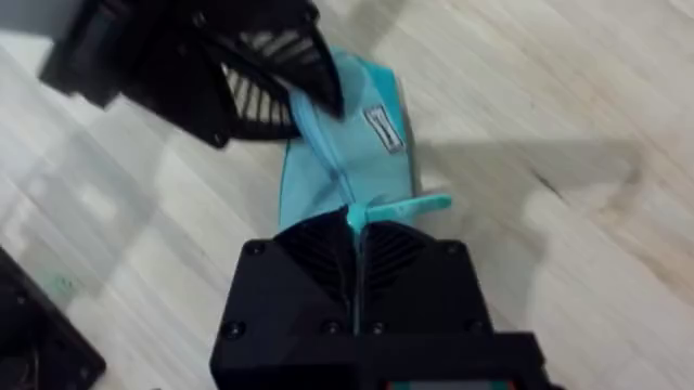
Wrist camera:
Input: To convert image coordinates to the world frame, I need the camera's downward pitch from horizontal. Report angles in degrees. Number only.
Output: 77
